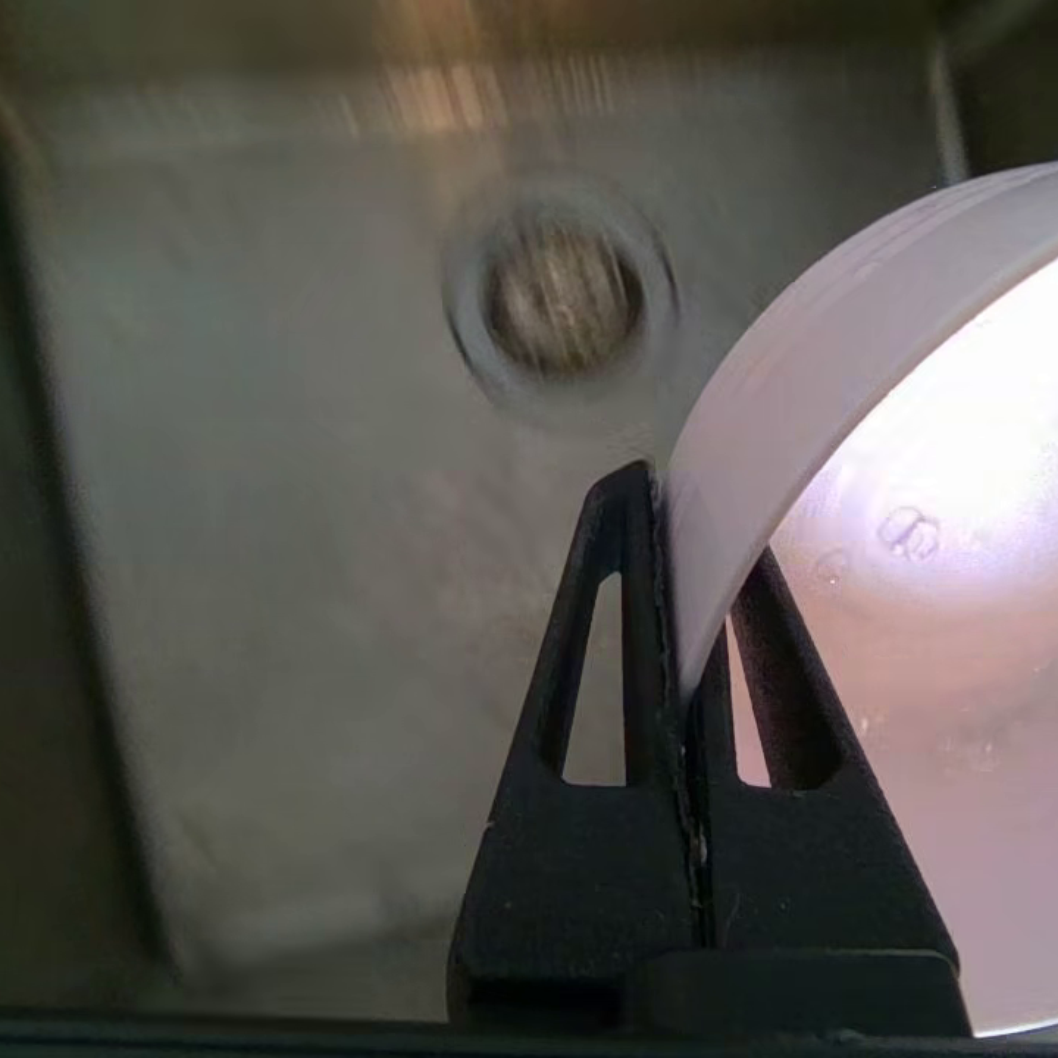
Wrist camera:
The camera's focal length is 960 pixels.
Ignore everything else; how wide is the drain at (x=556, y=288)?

117 mm wide.

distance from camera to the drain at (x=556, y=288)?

Close to 477 mm.

